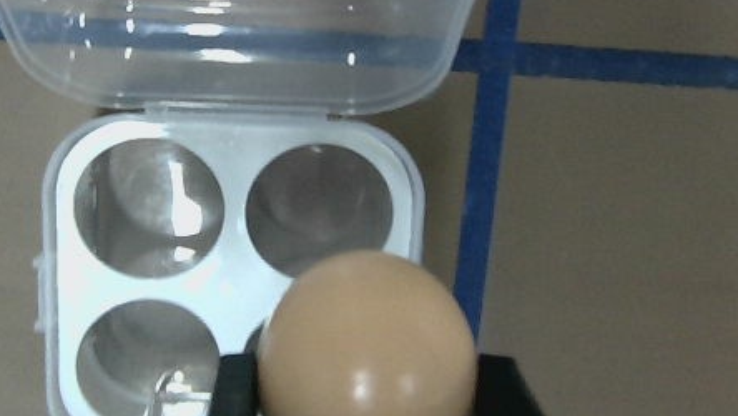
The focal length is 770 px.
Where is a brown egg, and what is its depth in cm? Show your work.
Pixel: (369, 363)
Endpoints: (260, 378), (474, 378)
Span in the image = 474 − 260 = 214 px
Physical span ≈ 3.9 cm
Distance = focal length × physical span ÷ span in the image = 770 × 3.9 ÷ 214 = 14.0 cm
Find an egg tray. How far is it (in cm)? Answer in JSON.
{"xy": [183, 218], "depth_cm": 21.8}
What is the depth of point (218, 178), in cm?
19.7
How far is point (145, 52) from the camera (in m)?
0.221
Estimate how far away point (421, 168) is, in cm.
23.2
